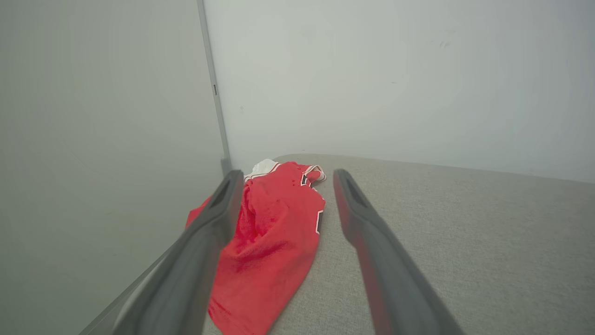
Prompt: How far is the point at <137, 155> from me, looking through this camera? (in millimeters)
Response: 591 mm

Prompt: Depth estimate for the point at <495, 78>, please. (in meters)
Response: 0.520 m

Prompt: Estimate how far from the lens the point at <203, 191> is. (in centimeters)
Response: 83.3 cm

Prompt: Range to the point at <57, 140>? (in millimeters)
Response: 430 mm

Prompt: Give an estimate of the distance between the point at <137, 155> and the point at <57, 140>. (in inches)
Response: 6.8 in

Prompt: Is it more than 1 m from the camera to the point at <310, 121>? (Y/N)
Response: N

